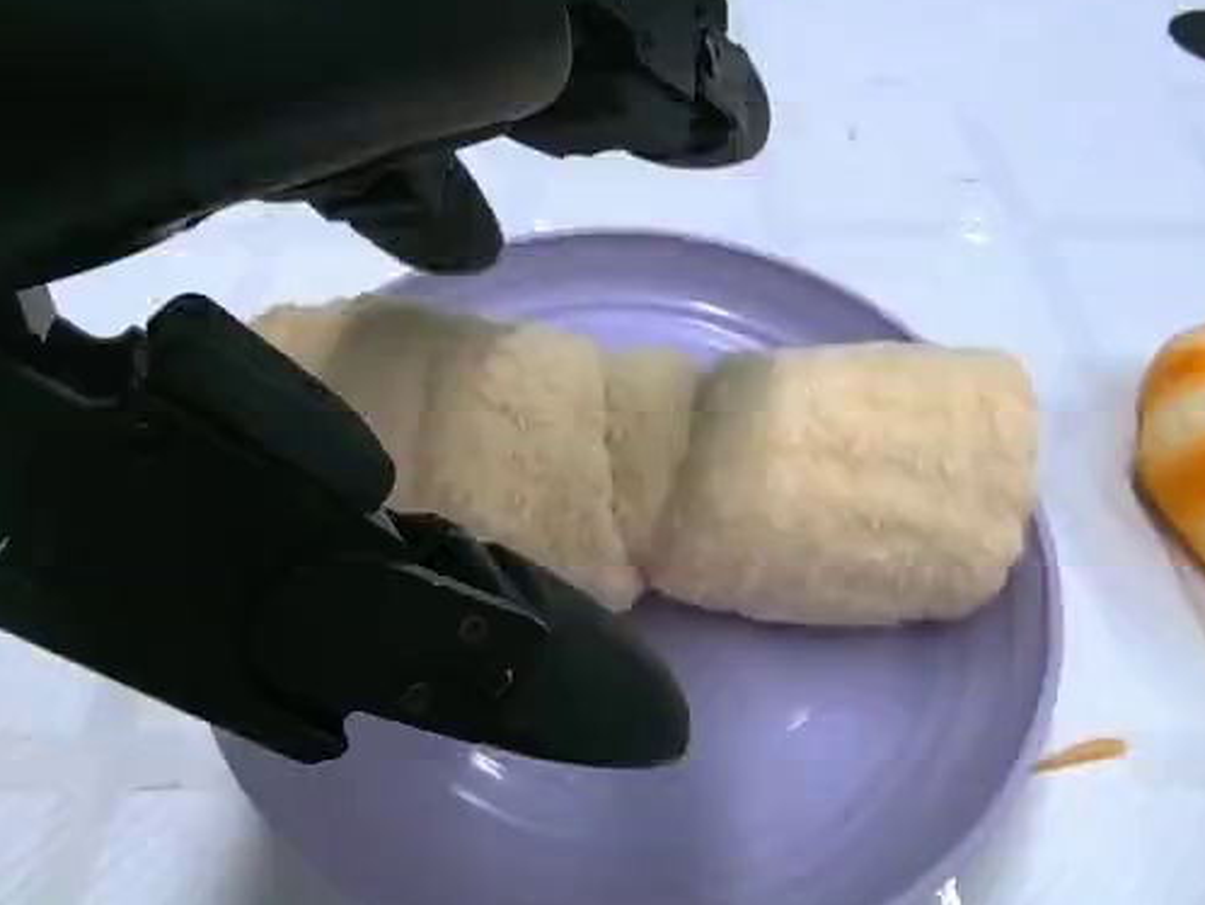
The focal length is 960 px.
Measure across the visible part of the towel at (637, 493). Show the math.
Physical size ~ 5.6 cm
Opposite edges: (627, 604), (650, 349)
Size in pixels = sqrt((650 - 627)**2 + (604 - 349)**2) = 256 px
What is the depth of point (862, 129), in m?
0.365
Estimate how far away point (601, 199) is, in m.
0.338
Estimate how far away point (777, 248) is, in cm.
31.9
